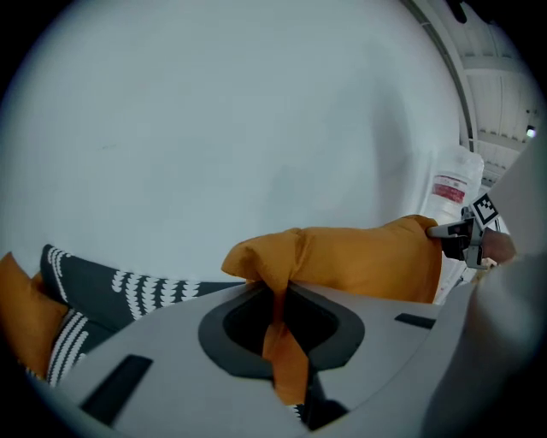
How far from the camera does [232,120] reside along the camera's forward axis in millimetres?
205

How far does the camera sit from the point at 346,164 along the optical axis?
0.963ft

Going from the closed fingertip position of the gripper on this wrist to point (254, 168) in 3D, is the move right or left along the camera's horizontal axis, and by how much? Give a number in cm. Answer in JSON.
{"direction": "left", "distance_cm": 4.7}

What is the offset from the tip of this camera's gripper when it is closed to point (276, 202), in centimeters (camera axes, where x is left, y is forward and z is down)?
(0.1, 18.1, -9.3)

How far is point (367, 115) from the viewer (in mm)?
250

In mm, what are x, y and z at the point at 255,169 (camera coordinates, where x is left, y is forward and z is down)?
(36, 253, -102)

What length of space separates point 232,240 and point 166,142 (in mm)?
257

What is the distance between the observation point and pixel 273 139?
0.236 m

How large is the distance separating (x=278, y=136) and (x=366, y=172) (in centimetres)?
27.2

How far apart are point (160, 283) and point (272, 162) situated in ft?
1.473

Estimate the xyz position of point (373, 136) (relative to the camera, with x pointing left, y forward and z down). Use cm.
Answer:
(-28.8, 27.8, -24.0)

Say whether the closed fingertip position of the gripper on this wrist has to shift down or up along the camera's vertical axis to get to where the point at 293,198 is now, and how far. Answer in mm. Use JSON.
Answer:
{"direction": "up", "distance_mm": 102}

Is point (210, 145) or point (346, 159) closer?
point (210, 145)

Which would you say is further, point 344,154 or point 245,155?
point 344,154

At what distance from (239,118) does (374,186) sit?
16.35 inches

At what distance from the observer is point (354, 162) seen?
29.6cm

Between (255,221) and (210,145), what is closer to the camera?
(210,145)

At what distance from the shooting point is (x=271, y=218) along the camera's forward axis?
303 mm

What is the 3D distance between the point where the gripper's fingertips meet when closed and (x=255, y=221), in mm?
199

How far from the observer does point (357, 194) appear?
33.5 centimetres

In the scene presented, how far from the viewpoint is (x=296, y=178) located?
280 mm

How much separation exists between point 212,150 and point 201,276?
324 mm

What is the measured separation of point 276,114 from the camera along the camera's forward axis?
0.713 ft

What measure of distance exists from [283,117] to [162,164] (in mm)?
261

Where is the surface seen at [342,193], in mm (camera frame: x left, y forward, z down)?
(-186, 322, -70)
